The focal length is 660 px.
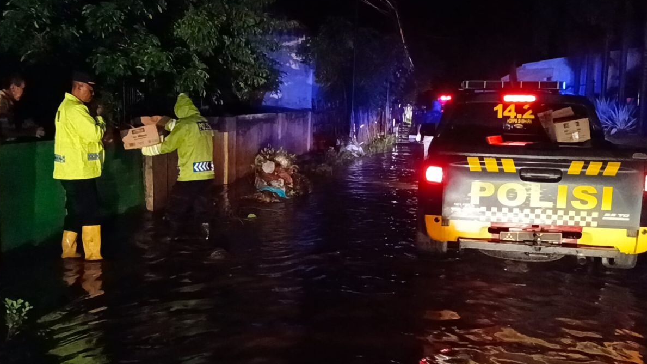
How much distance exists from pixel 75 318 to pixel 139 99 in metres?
5.65

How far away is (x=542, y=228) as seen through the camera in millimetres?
5918

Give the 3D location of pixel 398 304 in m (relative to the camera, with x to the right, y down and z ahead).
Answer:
(0.67, 1.08, 5.83)

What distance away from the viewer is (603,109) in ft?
72.7

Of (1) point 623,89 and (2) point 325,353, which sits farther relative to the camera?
(1) point 623,89

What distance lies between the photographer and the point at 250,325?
17.2ft

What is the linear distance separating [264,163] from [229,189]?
30.2 inches

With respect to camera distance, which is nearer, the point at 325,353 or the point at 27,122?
the point at 325,353

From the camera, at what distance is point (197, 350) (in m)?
4.72

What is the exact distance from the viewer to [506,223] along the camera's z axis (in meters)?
5.96

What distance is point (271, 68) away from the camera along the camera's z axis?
13.2m

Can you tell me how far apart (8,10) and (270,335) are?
5.56 meters

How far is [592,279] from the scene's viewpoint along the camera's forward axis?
672 cm

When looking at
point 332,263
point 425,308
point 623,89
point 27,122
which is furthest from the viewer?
point 623,89

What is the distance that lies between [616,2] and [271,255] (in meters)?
19.9

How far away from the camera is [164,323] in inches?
206

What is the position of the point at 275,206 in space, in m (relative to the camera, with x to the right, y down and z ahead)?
(-0.77, 0.39, 10.56)

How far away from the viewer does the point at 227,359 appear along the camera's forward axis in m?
4.57

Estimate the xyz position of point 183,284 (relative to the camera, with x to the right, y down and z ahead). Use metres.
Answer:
(-1.35, 0.98, 6.27)

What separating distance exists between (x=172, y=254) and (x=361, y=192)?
5558 millimetres

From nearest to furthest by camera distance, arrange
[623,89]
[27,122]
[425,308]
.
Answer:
[425,308]
[27,122]
[623,89]

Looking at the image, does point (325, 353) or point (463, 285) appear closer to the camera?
point (325, 353)

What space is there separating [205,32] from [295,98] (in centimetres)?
959
